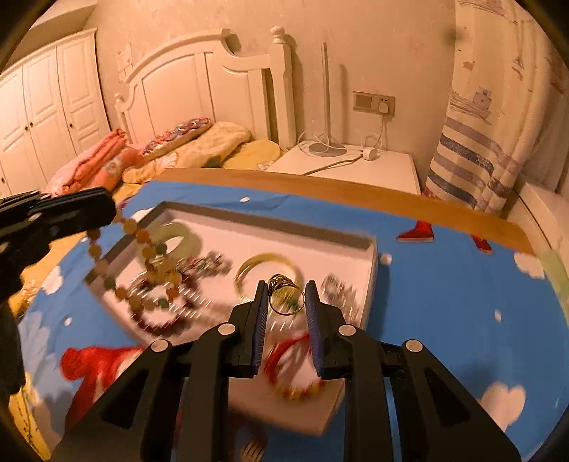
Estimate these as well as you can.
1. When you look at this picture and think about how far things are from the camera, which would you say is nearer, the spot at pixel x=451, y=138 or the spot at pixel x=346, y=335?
the spot at pixel x=346, y=335
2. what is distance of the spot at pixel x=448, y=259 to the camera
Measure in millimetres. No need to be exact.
approximately 198 mm
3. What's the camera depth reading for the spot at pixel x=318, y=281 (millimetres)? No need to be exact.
approximately 199 mm
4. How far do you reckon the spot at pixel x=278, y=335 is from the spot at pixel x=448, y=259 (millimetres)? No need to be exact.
approximately 200 mm
